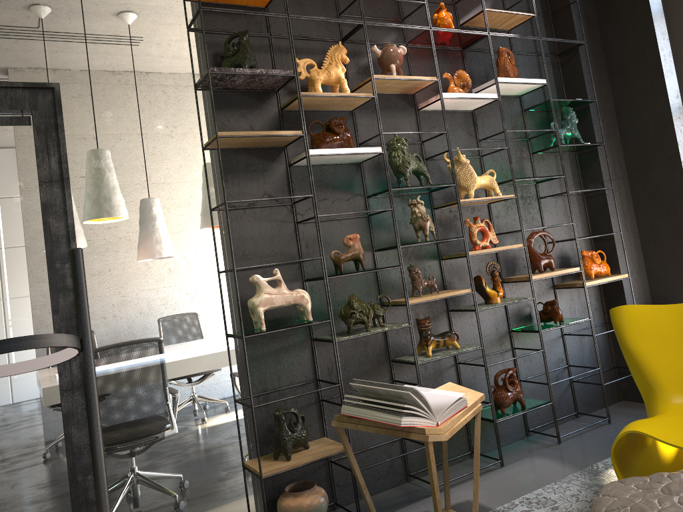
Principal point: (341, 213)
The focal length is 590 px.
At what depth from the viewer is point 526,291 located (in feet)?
13.7

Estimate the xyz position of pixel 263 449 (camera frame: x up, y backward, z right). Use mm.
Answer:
(-1247, -3119, -414)

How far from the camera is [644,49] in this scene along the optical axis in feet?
14.5

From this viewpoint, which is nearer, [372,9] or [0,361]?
[0,361]

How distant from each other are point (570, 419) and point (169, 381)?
2854 millimetres

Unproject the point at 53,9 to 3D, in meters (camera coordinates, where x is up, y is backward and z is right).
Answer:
(1.04, -3.01, -1.47)

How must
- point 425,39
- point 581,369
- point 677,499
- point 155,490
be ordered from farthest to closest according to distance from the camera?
1. point 581,369
2. point 425,39
3. point 155,490
4. point 677,499

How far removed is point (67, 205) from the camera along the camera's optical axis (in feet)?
9.44

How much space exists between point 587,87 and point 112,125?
3.48 m

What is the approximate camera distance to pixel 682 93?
166 inches

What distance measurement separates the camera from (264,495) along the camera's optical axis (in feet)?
9.23

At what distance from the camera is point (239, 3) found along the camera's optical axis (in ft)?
11.2

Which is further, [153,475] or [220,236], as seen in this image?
[220,236]

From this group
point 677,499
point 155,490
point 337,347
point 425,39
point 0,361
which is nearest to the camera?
point 677,499

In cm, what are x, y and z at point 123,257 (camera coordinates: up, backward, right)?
(-22, -299, -111)

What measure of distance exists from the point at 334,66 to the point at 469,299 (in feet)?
5.76

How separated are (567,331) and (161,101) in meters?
3.22

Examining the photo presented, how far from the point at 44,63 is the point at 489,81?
2928 mm

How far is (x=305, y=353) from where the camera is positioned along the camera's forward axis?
10.9ft

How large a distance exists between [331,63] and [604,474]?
275 cm

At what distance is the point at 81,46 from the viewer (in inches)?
120

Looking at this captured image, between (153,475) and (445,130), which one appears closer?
(153,475)

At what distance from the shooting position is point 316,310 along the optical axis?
339 centimetres
